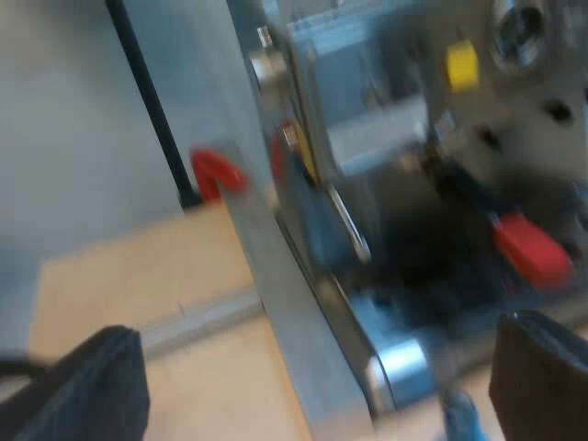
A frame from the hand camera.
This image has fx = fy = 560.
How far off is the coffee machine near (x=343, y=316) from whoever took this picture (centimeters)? 52.4
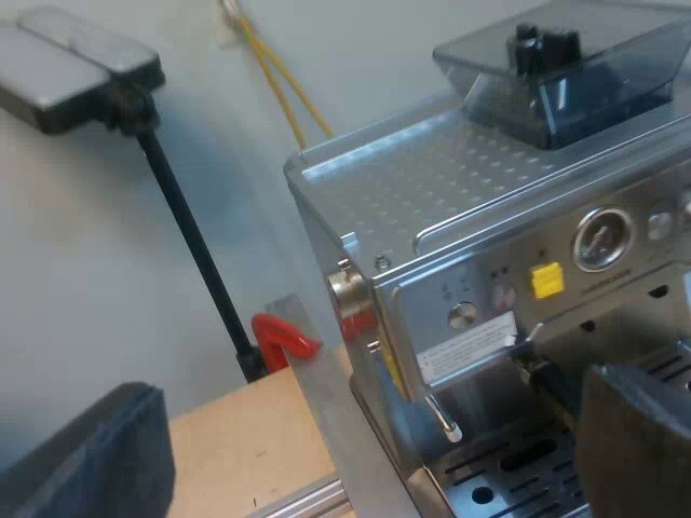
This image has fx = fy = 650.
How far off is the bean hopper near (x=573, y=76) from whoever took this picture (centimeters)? 46.1
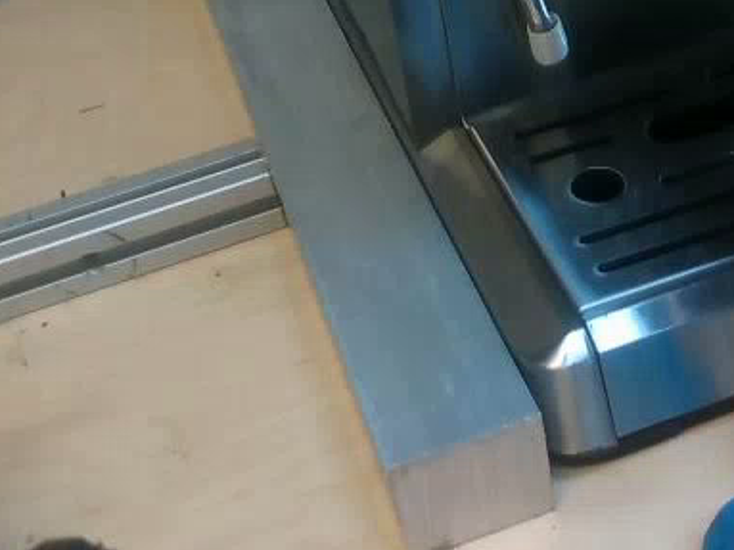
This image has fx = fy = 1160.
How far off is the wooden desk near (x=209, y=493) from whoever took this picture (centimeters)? 41.3
